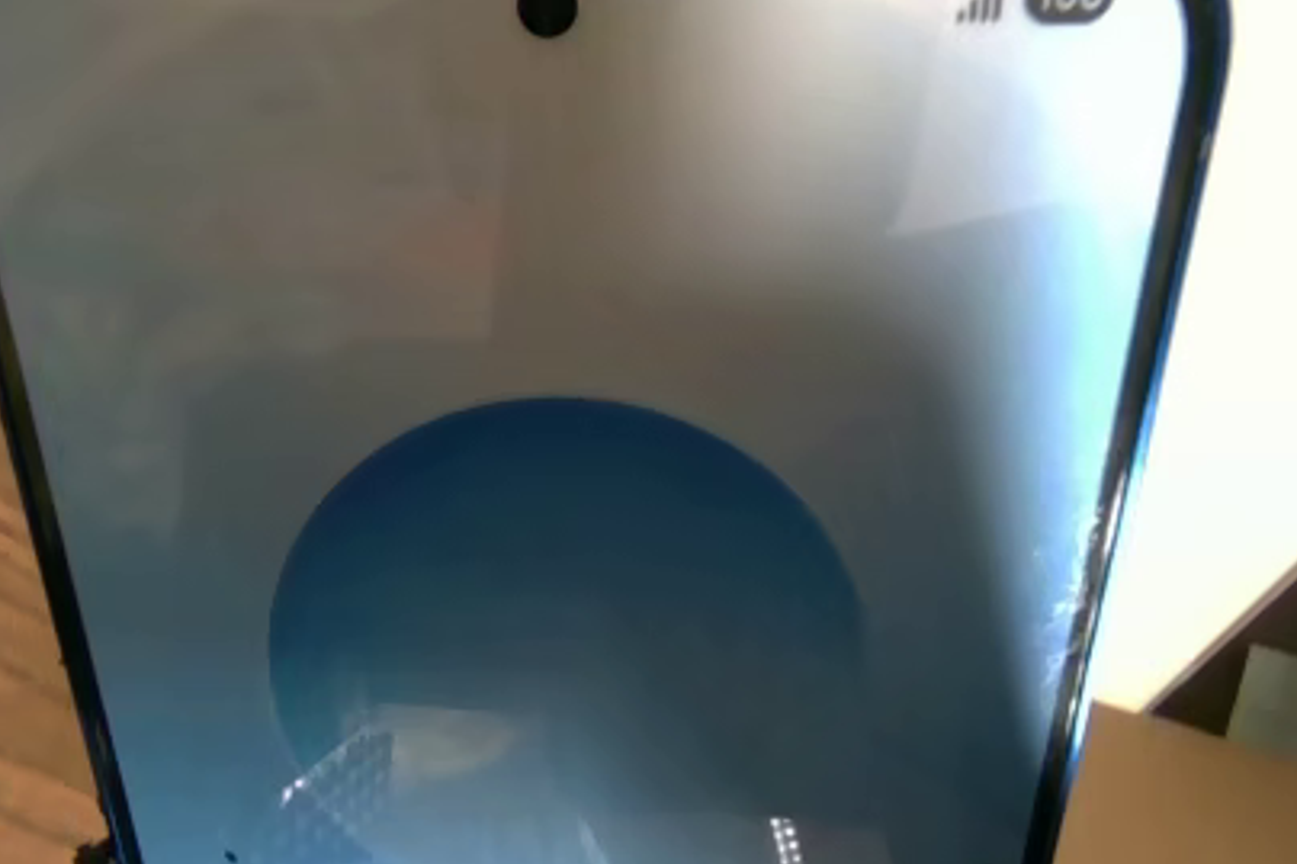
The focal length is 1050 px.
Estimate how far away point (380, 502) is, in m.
0.073
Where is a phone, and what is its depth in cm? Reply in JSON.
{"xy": [573, 329], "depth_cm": 6.8}
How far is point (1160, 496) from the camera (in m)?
0.556
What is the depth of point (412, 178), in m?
0.064
